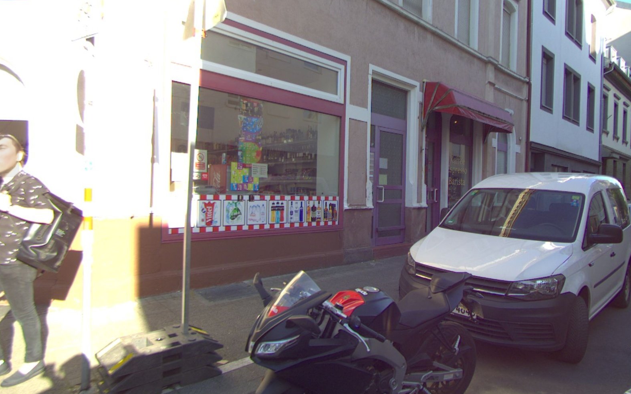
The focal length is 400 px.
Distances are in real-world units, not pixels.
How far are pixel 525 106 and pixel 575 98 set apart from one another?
6690 millimetres

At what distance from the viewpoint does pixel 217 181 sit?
5959 mm

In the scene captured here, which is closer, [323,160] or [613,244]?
[613,244]

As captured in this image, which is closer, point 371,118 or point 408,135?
point 371,118

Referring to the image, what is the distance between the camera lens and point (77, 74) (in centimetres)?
446

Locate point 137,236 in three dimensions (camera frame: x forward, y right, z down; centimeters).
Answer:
(487, -217, 46)

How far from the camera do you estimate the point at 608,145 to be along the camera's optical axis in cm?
2118

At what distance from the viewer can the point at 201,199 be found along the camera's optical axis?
5502mm

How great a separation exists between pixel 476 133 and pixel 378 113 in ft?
14.6

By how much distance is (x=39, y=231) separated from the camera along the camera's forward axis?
2897mm

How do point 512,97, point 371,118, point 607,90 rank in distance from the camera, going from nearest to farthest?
point 371,118 → point 512,97 → point 607,90

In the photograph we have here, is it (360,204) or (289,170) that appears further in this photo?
(289,170)

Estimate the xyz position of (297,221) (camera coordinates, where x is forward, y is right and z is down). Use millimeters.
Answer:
(6677, -307, 393)

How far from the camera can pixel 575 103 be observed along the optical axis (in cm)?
1787

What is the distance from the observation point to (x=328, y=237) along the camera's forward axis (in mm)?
7121

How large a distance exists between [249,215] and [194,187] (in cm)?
99

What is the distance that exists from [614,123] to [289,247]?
2382 cm

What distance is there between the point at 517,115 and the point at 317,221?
9.20 meters

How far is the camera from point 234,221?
19.2 ft

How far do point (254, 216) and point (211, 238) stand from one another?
2.62 feet

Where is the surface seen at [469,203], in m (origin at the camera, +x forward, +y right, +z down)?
(5.04, 1.96, 0.08)

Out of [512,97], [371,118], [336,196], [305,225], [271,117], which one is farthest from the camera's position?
[512,97]

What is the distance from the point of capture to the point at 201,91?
3.06 meters
